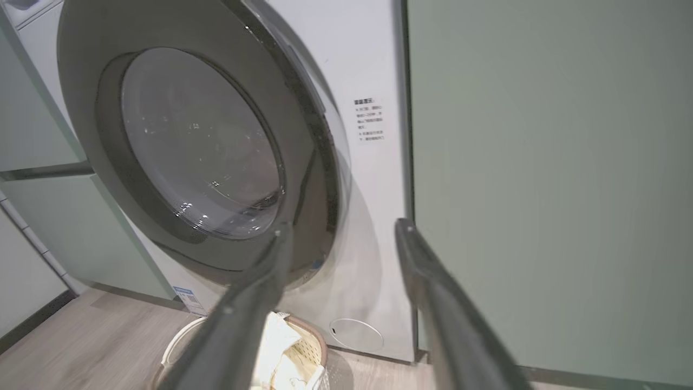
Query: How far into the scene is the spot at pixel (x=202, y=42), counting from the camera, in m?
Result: 0.29
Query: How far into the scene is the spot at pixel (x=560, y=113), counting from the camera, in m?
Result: 0.24
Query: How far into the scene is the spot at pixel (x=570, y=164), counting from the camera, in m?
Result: 0.26
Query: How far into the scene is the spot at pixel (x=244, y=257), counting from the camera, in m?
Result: 0.47
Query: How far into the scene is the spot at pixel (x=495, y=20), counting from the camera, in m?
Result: 0.22
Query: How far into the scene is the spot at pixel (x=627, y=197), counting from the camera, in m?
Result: 0.26
